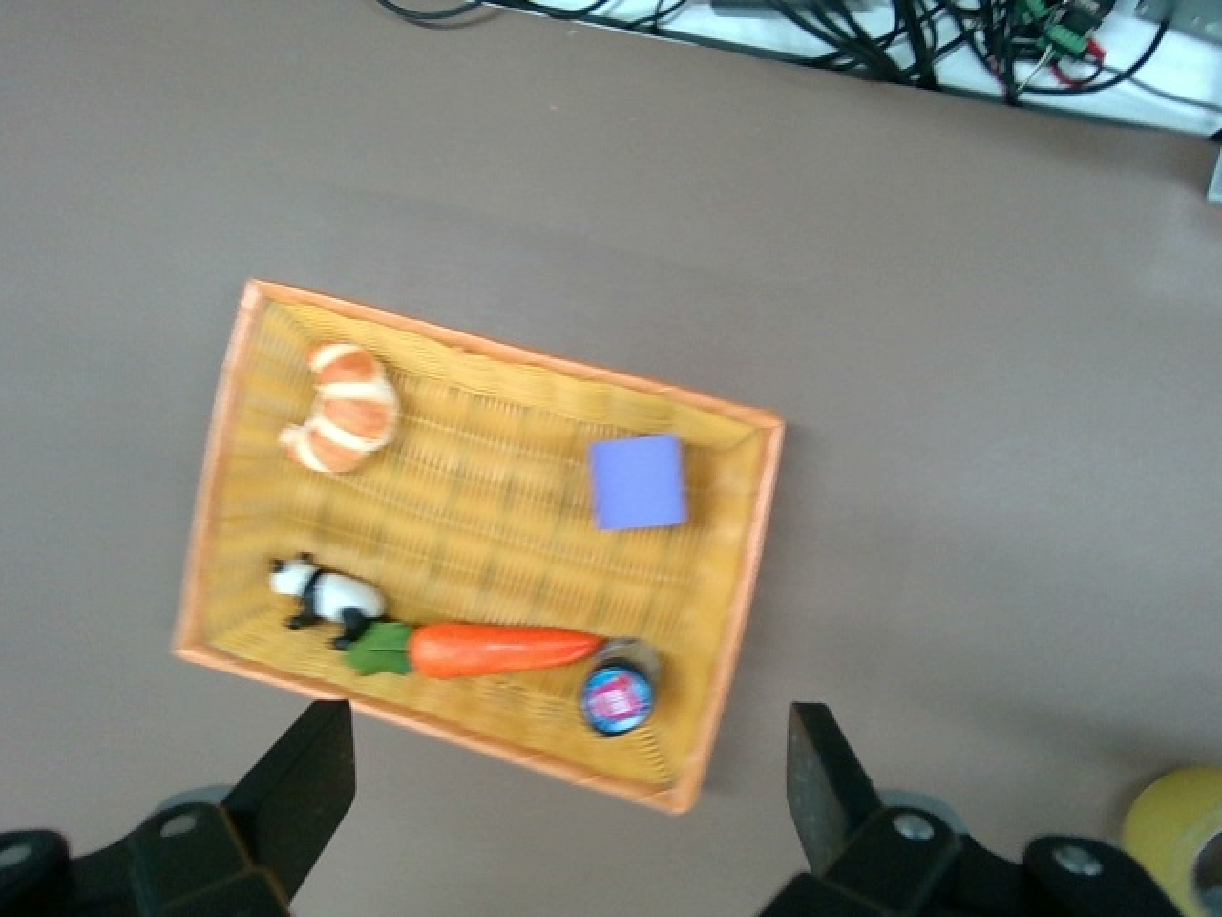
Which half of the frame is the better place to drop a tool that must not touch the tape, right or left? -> left
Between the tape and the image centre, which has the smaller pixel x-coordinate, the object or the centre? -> the centre
